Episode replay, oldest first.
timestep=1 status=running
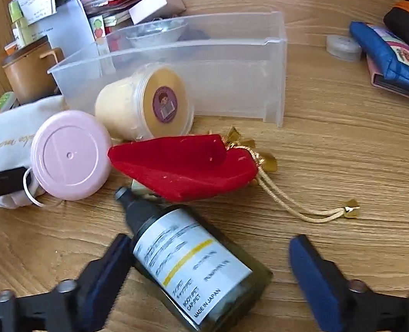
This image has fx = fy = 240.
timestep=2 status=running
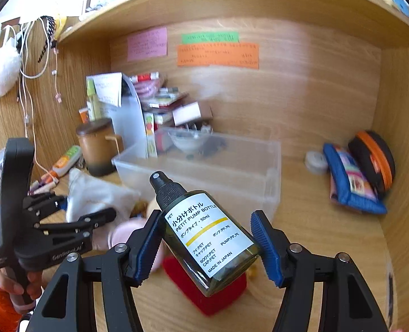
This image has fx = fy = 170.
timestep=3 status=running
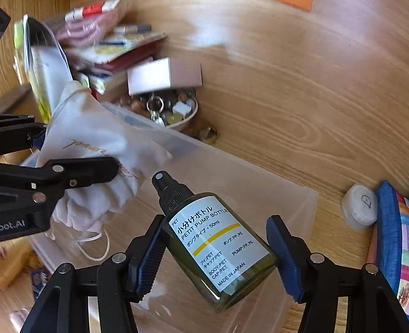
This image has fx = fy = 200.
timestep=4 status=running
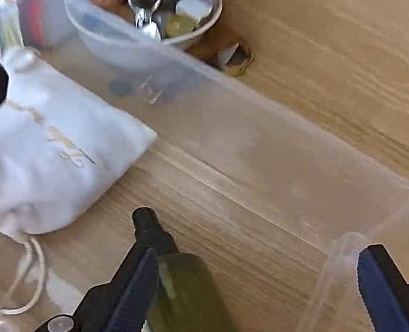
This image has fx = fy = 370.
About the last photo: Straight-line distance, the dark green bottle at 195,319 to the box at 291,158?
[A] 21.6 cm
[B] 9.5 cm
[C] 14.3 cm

B

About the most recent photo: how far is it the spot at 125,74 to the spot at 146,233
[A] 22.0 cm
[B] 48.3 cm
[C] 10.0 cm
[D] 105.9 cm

C

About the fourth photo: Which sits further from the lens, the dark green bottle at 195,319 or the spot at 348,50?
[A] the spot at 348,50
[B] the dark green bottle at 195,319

A

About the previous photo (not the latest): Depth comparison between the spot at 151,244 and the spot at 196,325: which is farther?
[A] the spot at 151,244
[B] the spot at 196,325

B

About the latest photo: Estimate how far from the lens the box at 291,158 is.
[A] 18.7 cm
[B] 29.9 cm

A

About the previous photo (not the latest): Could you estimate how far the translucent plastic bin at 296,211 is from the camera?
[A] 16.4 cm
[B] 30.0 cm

A

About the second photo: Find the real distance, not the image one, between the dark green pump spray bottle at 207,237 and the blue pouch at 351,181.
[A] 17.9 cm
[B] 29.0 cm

B

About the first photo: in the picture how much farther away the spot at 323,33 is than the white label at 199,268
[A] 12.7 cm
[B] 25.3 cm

B

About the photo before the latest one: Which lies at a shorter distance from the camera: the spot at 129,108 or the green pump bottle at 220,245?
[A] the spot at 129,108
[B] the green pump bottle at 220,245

B

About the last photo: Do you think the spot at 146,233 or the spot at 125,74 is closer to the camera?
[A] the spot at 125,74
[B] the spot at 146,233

B

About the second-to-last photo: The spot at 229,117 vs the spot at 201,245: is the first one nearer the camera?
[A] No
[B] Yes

A

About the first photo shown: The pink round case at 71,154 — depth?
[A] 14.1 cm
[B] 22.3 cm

A

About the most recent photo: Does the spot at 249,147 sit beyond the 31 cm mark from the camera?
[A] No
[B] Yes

A

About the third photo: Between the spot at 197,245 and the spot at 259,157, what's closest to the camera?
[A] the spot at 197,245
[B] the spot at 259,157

A

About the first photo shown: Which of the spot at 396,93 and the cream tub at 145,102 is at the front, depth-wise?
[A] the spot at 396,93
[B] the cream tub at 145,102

B

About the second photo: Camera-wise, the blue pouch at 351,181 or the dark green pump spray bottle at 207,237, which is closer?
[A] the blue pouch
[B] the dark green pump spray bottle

B

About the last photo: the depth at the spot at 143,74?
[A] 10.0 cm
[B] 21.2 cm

B

